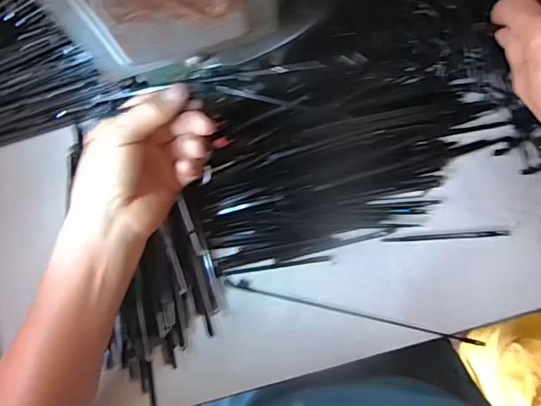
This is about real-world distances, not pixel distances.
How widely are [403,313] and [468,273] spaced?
0.061m

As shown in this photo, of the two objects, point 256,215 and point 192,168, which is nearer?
point 192,168

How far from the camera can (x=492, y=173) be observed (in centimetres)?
35.8

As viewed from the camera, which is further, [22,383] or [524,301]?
[524,301]

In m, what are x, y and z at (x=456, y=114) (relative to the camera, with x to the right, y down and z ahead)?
(0.152, -0.073, 0.366)

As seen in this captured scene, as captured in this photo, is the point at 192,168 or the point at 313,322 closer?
the point at 192,168

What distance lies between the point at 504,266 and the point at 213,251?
228 mm

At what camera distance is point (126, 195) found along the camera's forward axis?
27.8 centimetres

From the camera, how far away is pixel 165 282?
0.349 metres

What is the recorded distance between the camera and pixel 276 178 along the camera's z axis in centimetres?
35.9

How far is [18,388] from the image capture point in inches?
10.51

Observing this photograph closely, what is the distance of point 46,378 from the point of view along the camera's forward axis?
27.0 cm

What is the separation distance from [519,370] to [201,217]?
71.6 centimetres

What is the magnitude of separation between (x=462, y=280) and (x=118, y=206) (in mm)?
261

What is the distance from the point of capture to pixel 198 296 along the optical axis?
35.1cm

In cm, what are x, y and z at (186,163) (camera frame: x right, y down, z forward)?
(-5.5, -2.6, 29.1)

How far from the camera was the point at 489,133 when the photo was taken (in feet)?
1.185

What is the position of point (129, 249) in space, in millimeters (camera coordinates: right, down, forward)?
(-89, 30, 283)

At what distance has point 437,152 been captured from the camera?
361 mm

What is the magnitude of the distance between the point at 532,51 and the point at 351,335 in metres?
0.227
